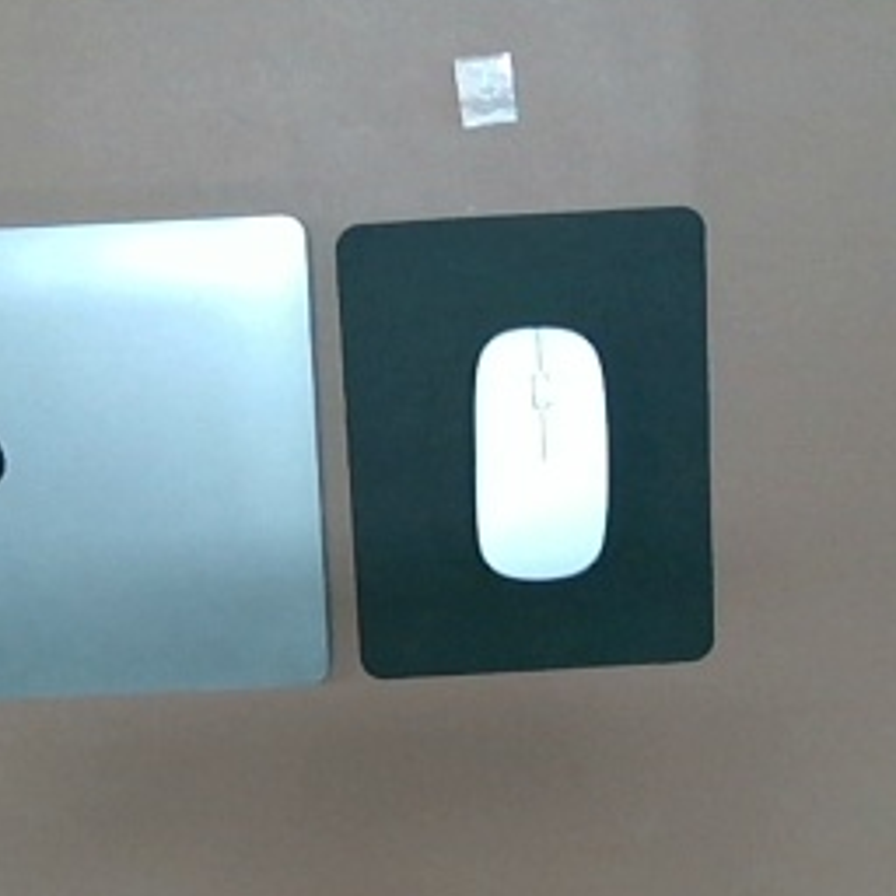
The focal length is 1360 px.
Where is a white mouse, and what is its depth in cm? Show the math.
Location: (540, 379)
Endpoints: (540, 330), (540, 579)
Span in the image = 579 - 330 = 249 px
Actual span ~ 11.2 cm
Distance from the camera = focal length * actual span / span in the image = 1360 * 11.2 / 249 = 61.2 cm
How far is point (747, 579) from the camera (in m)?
0.62
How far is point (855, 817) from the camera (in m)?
0.64
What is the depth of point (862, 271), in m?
0.60
